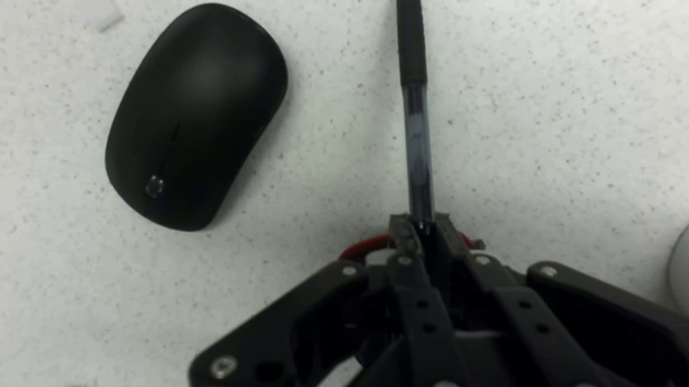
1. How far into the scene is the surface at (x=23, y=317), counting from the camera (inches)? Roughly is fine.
approximately 9 in
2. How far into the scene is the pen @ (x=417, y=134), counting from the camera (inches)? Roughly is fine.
approximately 7 in
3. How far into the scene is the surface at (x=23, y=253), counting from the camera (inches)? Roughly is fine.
approximately 9 in
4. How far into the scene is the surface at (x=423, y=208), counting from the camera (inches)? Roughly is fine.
approximately 7 in
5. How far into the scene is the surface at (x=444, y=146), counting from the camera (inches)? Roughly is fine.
approximately 8 in
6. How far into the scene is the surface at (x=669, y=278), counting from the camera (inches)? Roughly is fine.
approximately 9 in
